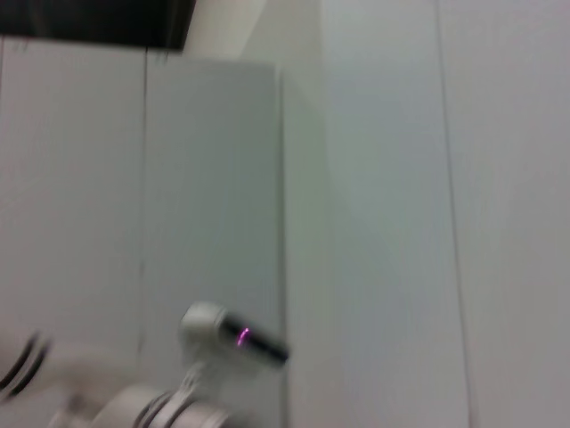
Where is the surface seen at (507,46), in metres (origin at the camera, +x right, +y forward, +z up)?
(0.207, 0.520, 0.163)

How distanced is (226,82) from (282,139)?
17.1 centimetres

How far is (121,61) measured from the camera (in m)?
1.112

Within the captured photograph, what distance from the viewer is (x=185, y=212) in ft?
3.631

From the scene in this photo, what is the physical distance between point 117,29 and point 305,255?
280.2 centimetres

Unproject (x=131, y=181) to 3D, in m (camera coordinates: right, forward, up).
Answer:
(-0.321, 1.086, 0.071)

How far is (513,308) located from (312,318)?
53.8 cm

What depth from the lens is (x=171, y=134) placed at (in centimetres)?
112.0

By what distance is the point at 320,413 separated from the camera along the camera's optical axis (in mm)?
988

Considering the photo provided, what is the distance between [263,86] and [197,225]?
0.341 meters

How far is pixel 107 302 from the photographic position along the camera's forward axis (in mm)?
1046

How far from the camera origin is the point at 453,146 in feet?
1.974

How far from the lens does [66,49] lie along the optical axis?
1.083 meters

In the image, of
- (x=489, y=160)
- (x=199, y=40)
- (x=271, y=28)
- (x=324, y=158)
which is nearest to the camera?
(x=489, y=160)

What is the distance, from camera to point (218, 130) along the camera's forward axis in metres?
1.148

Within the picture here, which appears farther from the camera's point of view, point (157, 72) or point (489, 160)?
point (157, 72)

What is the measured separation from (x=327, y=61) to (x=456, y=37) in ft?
1.192

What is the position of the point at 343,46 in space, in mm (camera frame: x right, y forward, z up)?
(84, 868, 273)

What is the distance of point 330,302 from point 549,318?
485 millimetres

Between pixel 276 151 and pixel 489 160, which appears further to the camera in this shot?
pixel 276 151

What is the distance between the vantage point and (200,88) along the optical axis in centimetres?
115.0

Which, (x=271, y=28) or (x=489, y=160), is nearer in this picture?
(x=489, y=160)

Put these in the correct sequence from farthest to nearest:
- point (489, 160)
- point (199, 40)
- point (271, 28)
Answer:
1. point (199, 40)
2. point (271, 28)
3. point (489, 160)
